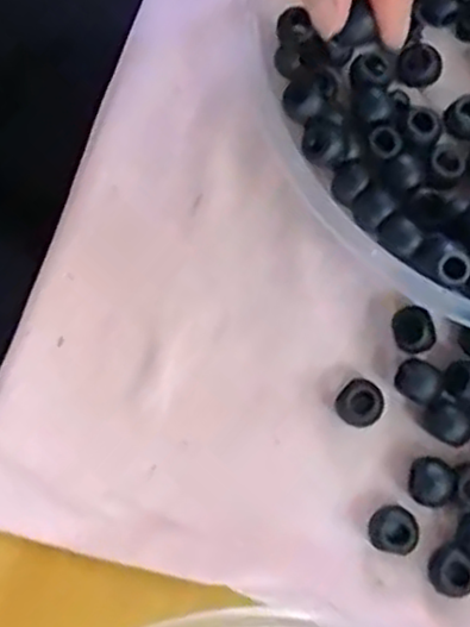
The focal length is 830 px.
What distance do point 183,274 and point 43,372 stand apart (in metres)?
0.06

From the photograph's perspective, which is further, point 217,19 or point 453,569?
point 217,19

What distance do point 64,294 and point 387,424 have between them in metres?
0.12

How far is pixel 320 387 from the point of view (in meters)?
0.29

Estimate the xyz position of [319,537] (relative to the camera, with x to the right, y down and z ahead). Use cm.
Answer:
(2.7, 7.2, 27.8)

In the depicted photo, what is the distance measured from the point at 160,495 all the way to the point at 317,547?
5.4 cm

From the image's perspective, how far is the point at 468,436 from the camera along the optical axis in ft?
0.91

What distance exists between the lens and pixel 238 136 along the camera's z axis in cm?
29.5

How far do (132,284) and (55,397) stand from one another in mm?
47

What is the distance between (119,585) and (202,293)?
10.2 centimetres

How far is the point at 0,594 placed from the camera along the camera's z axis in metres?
0.28

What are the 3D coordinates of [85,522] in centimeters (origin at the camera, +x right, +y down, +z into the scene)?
(-4.9, 6.9, 28.1)

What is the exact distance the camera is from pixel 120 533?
0.28 m

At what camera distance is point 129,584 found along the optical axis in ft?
0.95

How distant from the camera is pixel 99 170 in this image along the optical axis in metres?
0.30

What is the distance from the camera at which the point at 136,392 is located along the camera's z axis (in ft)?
0.94

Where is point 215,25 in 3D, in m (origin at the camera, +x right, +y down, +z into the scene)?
(-0.007, -0.107, 0.303)

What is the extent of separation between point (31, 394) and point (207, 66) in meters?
0.13

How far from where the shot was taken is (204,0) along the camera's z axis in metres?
0.31
